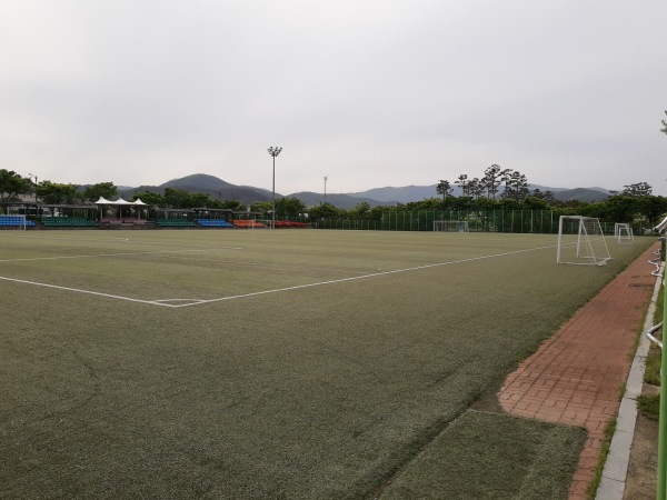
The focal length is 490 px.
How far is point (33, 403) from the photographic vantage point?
13.2 feet

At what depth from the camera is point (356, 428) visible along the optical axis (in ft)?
12.0

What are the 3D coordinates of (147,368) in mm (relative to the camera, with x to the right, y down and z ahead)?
(-1895, 1205, 5027)

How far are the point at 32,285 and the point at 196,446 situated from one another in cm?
944

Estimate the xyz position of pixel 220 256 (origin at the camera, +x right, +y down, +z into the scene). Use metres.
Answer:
(-4.55, 0.25, 19.92)

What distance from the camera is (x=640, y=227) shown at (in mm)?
66125

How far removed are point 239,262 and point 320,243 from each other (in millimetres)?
14574

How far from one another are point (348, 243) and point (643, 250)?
17.6 m

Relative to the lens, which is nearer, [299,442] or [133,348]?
[299,442]

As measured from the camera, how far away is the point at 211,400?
4168 millimetres

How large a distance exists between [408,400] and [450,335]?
2677 millimetres

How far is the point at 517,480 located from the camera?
2.99 meters

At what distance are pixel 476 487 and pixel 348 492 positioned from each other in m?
0.76

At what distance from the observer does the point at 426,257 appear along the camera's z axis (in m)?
21.3

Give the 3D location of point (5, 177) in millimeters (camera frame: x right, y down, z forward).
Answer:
(-50080, -11101, 75312)

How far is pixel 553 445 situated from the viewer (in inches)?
137

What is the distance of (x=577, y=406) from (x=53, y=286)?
10.5m

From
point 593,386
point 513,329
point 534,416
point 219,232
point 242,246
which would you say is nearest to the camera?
point 534,416

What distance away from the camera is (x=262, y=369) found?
5039 millimetres

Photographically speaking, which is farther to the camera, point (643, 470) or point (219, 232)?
point (219, 232)

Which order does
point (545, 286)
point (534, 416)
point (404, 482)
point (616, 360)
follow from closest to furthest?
1. point (404, 482)
2. point (534, 416)
3. point (616, 360)
4. point (545, 286)

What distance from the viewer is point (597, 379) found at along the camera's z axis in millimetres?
5035

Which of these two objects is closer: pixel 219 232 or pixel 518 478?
pixel 518 478
